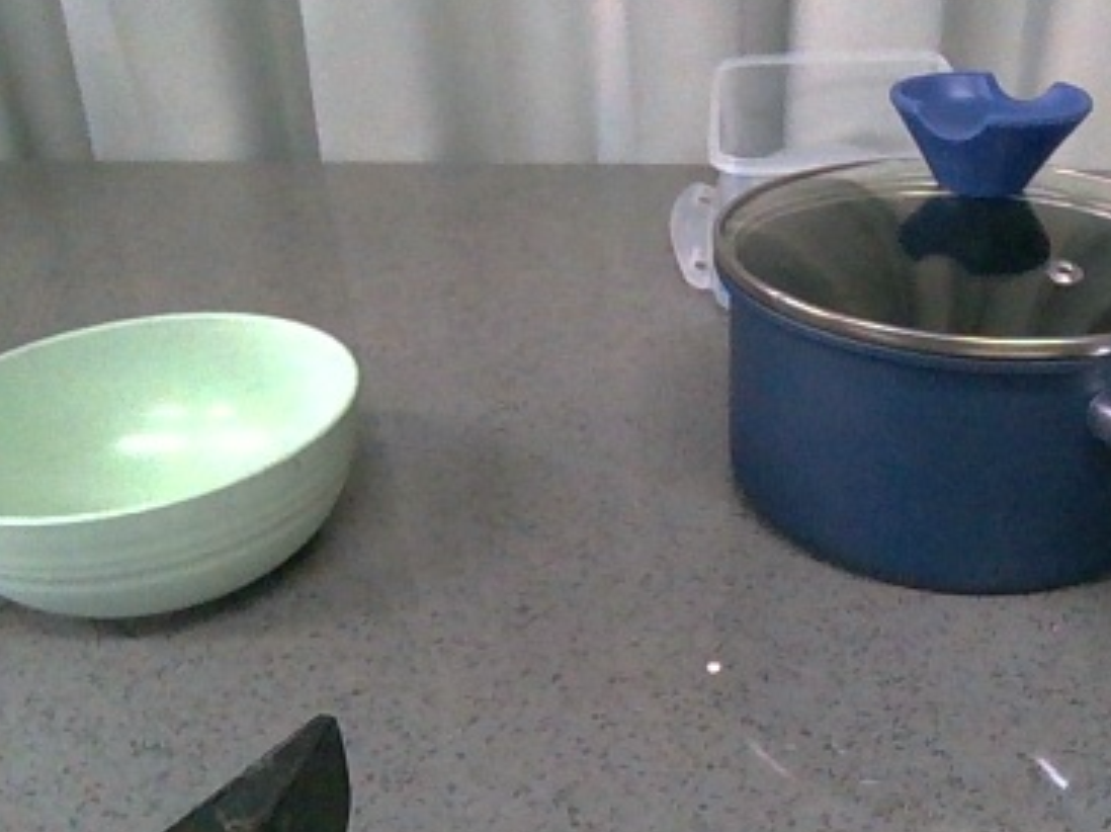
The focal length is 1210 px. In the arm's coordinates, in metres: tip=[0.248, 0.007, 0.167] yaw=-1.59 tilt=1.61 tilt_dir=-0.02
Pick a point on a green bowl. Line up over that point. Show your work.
Green bowl: at (132, 466)
Going straight down, the gripper lands: below the picture
Offset right in the picture ≈ -0.221 m
Offset up in the picture ≈ 0.296 m
Picture right, in the arm's axes = (cos(yaw), sin(yaw)) = (cos(-1.59), sin(-1.59)) = (-0.019, -1.000)
Picture up, in the arm's axes = (-sin(yaw), cos(yaw)) = (1.000, -0.019)
Move = offset right * picture right + offset up * picture up = -0.221 * (-0.019, -1.000) + 0.296 * (1.000, -0.019) = (0.300, 0.215) m
Target = tip + move = (0.248, 0.007) + (0.300, 0.215) = (0.548, 0.222) m
Distance to move = sqrt(0.300^2 + 0.215^2) = 0.369 m
Already lined up (within 0.02 m)? 0.369 >= 0.02, so no
